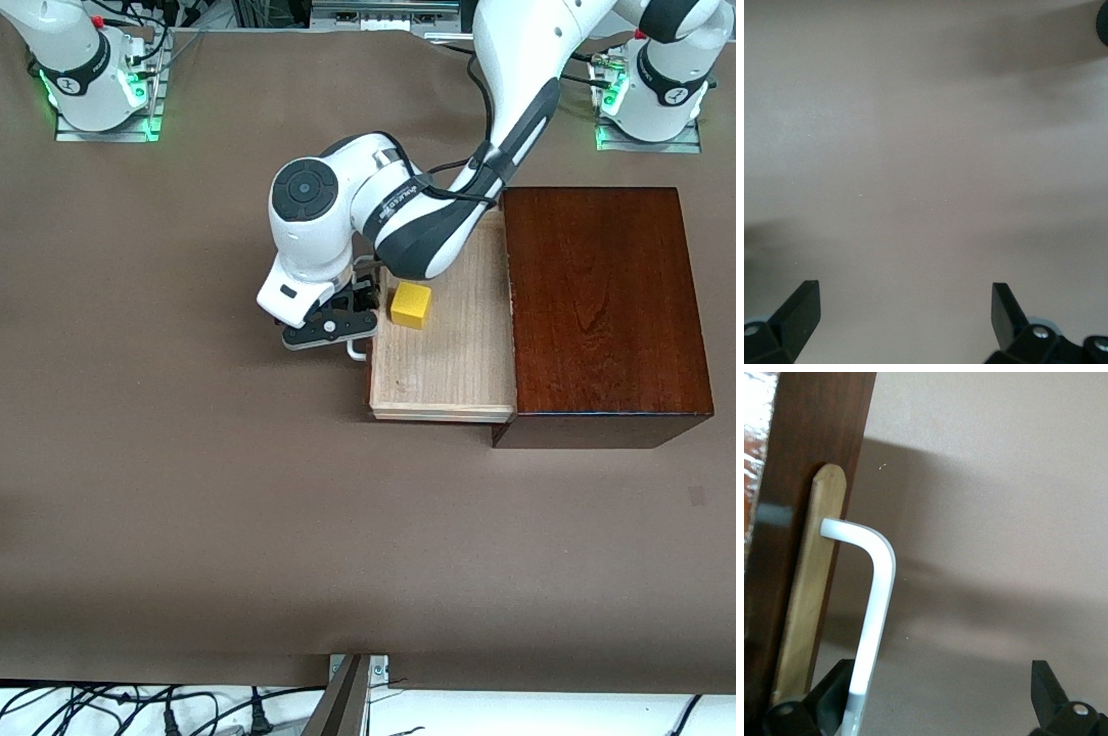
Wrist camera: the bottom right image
Give me the side offset to the white loop handle seen at column 876, row 607, measured from the fingertips.
Relative to the jaws, the side-to-side position of the white loop handle seen at column 876, row 607 is 2.6 cm to the left.

How far vertically does the white loop handle seen at column 876, row 607 sit from the gripper's forward line, in the gripper's own frame?
The TCP, moving up or down in the tool frame to center on the white loop handle seen at column 876, row 607, needs to go 4.6 cm up.

